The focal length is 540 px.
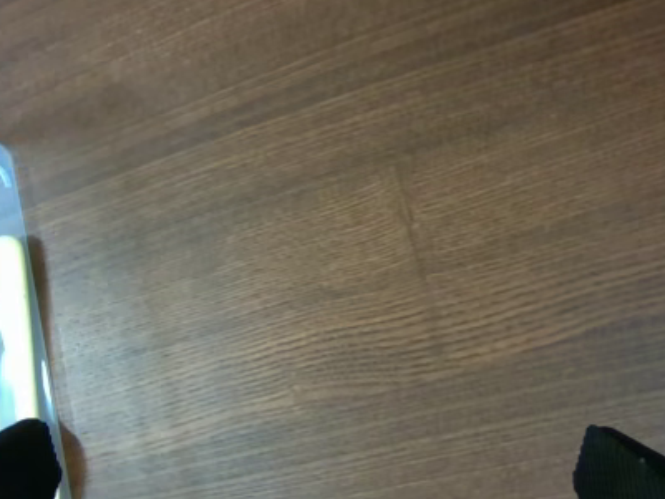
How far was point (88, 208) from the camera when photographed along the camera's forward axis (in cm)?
29.6

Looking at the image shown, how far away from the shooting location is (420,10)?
0.27 meters

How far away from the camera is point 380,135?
26.9 centimetres

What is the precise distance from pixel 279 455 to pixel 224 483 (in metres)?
0.03

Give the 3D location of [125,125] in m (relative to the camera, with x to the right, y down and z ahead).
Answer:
(-0.116, -0.070, 0.298)

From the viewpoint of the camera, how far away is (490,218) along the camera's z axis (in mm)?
254

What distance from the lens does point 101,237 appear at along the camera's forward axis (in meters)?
0.29

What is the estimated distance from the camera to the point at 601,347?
0.24 metres

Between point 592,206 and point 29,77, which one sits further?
point 29,77

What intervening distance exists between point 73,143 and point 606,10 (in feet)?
0.94

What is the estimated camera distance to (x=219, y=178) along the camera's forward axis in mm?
283

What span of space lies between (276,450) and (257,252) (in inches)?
3.83

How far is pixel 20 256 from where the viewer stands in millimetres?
291

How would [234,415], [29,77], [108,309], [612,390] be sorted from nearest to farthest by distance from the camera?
1. [612,390]
2. [234,415]
3. [108,309]
4. [29,77]

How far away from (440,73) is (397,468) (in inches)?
7.48

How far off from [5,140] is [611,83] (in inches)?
12.94

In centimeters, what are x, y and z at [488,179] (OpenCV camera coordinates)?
(7.3, -3.3, 25.7)

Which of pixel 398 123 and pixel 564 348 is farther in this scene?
pixel 398 123

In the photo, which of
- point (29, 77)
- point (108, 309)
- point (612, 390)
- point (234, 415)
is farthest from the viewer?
point (29, 77)

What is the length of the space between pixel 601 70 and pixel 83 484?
329mm

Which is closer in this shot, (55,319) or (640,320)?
(640,320)

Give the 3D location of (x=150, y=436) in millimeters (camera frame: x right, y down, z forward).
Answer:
(-94, 96, 272)

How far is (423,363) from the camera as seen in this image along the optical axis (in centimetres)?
25.1
